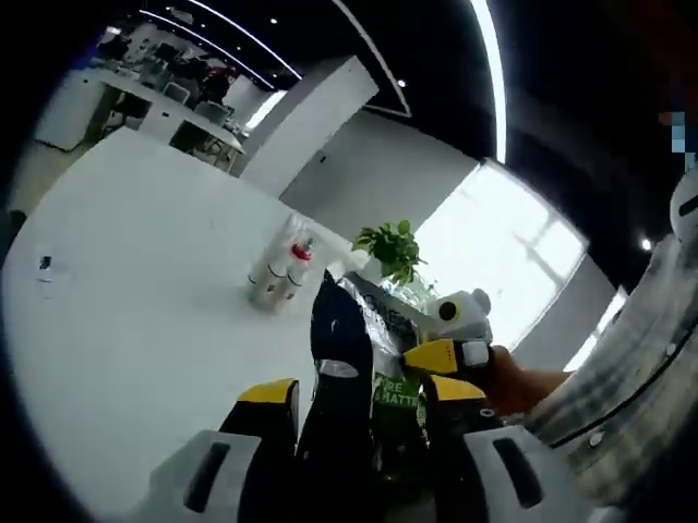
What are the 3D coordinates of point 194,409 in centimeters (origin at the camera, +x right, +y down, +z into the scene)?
(-17.9, 14.5, 17.0)

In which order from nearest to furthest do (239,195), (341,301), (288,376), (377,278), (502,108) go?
1. (341,301)
2. (288,376)
3. (239,195)
4. (377,278)
5. (502,108)

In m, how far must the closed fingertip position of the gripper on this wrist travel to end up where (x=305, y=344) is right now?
0.331

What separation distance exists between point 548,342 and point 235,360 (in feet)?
8.888

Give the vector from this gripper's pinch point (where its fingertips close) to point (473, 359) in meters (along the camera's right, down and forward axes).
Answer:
(0.098, 0.019, 0.043)

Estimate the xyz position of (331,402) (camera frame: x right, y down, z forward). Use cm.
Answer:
(-1.2, 5.6, 9.0)

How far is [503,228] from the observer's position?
7.236 ft

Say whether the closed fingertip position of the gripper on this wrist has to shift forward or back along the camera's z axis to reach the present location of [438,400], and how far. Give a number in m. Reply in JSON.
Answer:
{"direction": "back", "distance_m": 0.045}

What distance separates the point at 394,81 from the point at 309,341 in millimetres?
3174

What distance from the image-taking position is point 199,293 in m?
0.307

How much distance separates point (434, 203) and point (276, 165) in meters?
2.012

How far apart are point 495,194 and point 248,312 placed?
2829 millimetres

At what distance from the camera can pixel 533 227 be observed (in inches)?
79.97

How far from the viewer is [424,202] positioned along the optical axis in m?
2.648

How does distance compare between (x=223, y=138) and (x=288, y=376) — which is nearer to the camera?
(x=288, y=376)

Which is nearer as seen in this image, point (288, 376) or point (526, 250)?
point (288, 376)

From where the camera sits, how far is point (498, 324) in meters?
2.098

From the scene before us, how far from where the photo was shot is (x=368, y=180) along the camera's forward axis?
9.861ft

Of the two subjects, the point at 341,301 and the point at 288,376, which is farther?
the point at 288,376

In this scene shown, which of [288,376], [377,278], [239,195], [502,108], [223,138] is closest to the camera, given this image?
[288,376]

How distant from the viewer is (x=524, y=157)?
196.1 cm

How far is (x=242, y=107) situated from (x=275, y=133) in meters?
3.860

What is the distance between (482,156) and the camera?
2.376m

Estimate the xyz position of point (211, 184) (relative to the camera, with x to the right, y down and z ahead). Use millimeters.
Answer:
(-533, -328, 656)

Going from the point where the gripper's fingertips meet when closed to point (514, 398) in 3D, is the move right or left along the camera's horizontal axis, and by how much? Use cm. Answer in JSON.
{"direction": "right", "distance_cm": 17.7}

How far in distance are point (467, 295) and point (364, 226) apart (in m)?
2.774

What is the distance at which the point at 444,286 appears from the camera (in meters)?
2.434
